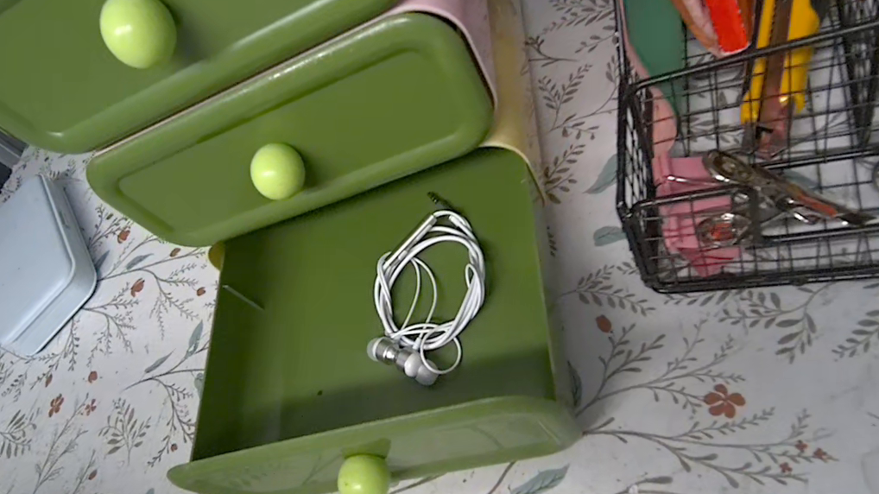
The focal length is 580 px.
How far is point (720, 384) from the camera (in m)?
0.26
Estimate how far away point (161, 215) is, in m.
0.30
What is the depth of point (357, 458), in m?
0.26
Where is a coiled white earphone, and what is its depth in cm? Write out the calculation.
Pixel: (410, 340)
Endpoints: (399, 367), (457, 212)
Size in the image = √((457 - 399)² + (367 - 212)²) = 165 px
Actual size ≈ 9.6 cm
Distance = focal length · actual size / size in the image = 580 · 9.6 / 165 = 33.7 cm
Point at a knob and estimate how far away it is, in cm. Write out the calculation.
Pixel: (140, 30)
Endpoints: (106, 43), (169, 12)
Size in the image = √((169 - 106)² + (43 - 12)²) = 70 px
Actual size ≈ 2.3 cm
Distance = focal length · actual size / size in the image = 580 · 2.3 / 70 = 19.1 cm
